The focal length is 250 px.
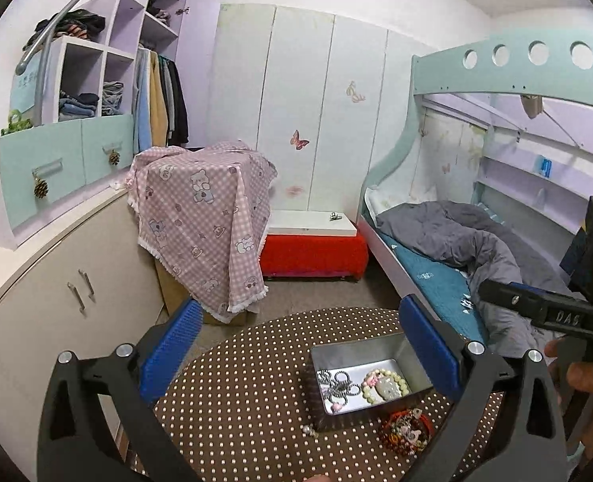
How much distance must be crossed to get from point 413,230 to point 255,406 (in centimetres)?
130.0

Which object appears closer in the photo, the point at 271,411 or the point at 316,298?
the point at 271,411

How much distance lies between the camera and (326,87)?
4.460 feet

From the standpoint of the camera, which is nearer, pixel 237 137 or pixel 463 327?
pixel 463 327

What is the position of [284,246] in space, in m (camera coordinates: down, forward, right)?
(0.031, 1.461, -0.073)

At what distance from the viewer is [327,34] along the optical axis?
117.5 centimetres

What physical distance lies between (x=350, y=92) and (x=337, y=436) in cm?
170.6

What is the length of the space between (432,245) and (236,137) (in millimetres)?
1350

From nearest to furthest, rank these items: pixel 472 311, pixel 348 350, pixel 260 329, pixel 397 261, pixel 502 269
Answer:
pixel 348 350, pixel 260 329, pixel 502 269, pixel 472 311, pixel 397 261

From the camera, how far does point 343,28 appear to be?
1154 millimetres

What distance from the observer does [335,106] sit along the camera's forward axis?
4.676ft

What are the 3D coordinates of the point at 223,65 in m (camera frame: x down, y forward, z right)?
(-1.107, 1.214, -0.472)

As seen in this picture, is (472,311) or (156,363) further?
(472,311)

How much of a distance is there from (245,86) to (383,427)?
167.4cm

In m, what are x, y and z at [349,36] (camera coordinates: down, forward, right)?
(-1.356, 1.185, 0.352)

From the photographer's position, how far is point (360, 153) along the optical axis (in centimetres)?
158.9

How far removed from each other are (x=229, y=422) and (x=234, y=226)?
0.756m

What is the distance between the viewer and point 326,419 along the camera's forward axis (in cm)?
20.1

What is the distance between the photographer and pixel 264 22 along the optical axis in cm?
109.8

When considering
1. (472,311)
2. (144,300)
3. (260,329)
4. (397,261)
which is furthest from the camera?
(397,261)

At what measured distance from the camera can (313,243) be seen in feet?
4.831

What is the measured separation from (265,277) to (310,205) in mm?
600

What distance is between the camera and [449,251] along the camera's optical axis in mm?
1096
